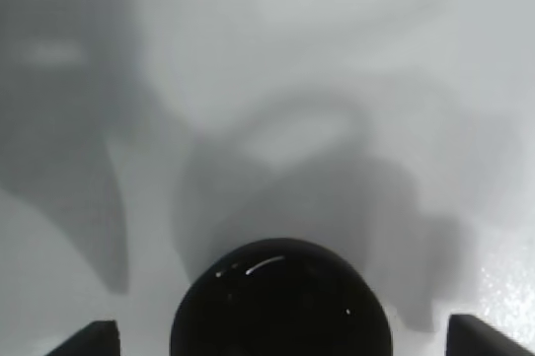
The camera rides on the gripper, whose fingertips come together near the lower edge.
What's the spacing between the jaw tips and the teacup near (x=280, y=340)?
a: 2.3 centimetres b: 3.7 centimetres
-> b
